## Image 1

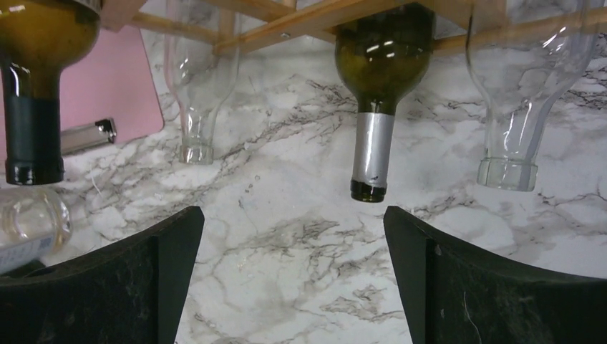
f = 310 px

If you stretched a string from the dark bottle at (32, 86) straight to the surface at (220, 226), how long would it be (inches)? About 8.3 inches.
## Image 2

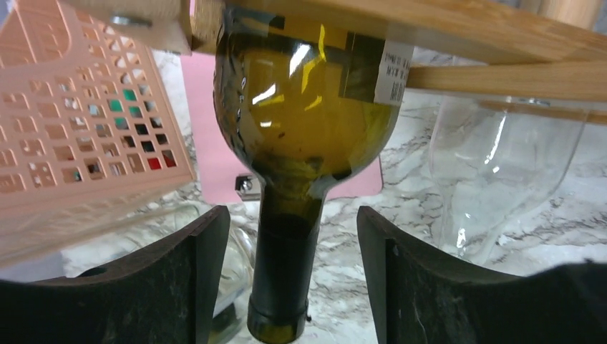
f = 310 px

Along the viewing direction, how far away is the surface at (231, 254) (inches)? About 14.4 inches.
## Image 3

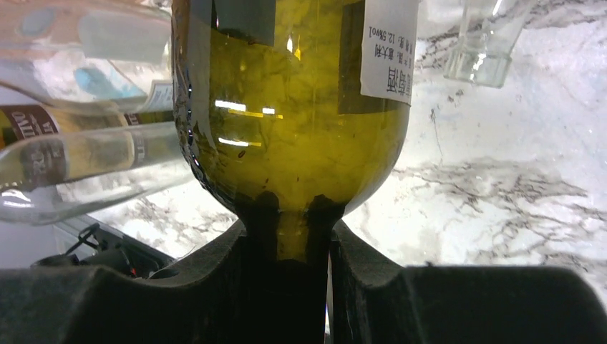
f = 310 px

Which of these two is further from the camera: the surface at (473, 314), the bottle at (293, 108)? The bottle at (293, 108).
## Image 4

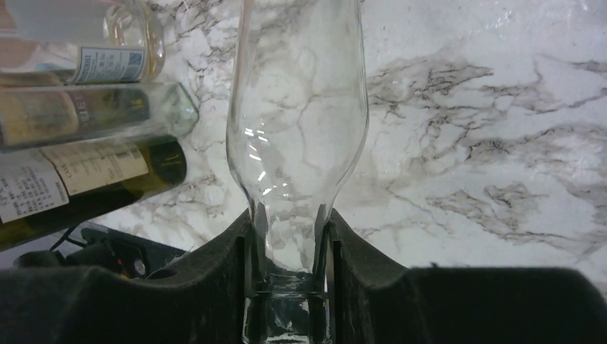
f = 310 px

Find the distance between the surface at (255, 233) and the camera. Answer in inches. About 4.8 inches.
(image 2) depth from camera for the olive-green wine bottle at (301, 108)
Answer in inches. About 3.8 inches.
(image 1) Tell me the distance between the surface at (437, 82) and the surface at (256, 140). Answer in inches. About 7.7 inches.
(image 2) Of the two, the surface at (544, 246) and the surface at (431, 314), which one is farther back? The surface at (544, 246).
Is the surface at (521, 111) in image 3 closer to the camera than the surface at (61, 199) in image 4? Yes.
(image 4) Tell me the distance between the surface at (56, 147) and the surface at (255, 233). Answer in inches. About 10.9 inches.
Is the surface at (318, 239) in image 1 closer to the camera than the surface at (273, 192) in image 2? No.
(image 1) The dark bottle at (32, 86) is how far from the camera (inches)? About 7.5 inches.
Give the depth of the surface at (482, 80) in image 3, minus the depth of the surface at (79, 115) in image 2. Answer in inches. -2.9 inches.
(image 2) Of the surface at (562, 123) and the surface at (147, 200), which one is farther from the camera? The surface at (147, 200).
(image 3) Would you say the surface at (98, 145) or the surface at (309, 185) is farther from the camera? The surface at (98, 145).
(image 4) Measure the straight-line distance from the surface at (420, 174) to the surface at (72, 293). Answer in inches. About 9.3 inches.
